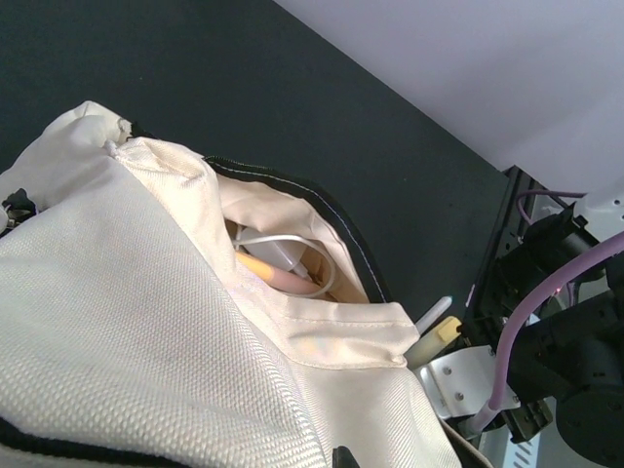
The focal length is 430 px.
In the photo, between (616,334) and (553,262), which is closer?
(616,334)

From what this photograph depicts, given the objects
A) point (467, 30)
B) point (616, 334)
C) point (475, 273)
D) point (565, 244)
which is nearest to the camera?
point (616, 334)

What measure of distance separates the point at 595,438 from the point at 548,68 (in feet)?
1.972

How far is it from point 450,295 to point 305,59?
462mm

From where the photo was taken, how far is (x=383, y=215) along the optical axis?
567 millimetres

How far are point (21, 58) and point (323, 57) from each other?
18.01 inches

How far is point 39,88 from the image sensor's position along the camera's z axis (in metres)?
0.467

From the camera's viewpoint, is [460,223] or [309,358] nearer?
[309,358]

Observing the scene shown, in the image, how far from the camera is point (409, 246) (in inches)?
21.72

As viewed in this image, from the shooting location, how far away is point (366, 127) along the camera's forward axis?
0.676 meters

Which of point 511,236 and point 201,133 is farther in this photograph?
point 511,236

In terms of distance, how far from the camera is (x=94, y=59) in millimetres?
526

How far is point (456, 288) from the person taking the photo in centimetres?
53.9

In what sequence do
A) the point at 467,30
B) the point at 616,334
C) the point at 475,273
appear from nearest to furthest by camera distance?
1. the point at 616,334
2. the point at 475,273
3. the point at 467,30

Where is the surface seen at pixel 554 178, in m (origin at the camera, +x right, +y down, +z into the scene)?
(0.447, -0.102, 0.769)

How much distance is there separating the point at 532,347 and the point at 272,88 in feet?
1.657

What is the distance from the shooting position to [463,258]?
580 mm

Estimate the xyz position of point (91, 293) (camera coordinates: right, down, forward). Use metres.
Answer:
(-0.071, 0.019, 0.137)

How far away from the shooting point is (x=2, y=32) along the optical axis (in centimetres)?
49.5

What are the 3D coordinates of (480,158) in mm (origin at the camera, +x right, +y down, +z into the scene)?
(307, -138, 767)

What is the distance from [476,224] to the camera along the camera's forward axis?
2.092 ft

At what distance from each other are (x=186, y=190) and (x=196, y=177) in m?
0.011

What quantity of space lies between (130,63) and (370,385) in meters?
0.507
